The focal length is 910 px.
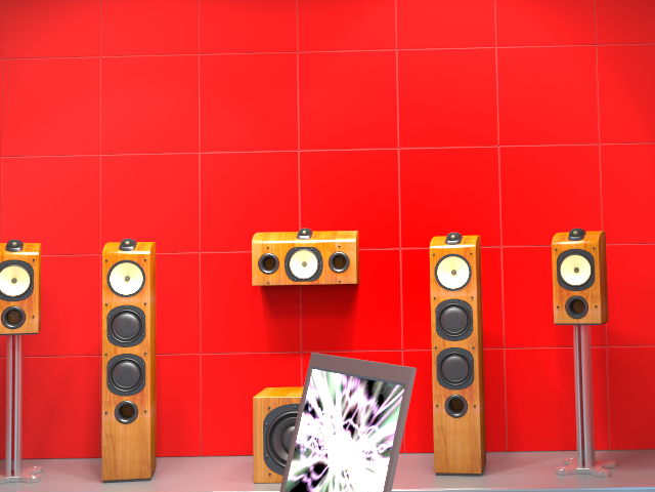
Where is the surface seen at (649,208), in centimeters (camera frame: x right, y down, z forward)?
(159, -18, 438)

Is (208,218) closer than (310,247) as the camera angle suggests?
No

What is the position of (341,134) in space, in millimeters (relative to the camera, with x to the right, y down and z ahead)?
(70, -556, 4536)

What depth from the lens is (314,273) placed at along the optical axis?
4.28 meters

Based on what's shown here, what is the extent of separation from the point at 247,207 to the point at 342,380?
3.21 metres

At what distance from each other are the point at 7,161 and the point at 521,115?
2.59 m

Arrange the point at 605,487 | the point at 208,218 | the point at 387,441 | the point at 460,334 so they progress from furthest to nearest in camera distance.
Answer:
the point at 208,218
the point at 460,334
the point at 605,487
the point at 387,441

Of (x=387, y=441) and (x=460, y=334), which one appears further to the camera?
(x=460, y=334)

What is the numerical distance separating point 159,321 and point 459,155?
1701 mm

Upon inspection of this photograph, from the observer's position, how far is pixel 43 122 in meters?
4.68

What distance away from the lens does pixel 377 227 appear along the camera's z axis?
4.50 m

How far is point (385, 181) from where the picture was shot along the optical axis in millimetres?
4507

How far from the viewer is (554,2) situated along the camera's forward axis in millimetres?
4460

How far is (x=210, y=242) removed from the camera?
4572 mm

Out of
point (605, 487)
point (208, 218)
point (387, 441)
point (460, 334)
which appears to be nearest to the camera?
point (387, 441)

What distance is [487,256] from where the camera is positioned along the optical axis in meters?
4.45

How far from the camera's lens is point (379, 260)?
449cm

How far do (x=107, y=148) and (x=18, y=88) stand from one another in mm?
551

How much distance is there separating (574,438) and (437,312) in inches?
41.8

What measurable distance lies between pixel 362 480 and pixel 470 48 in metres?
3.54

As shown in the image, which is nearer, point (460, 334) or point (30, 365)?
point (460, 334)

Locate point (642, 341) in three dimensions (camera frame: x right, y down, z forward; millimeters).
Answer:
(1539, 470, 4361)

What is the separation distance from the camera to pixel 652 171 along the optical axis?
438 cm
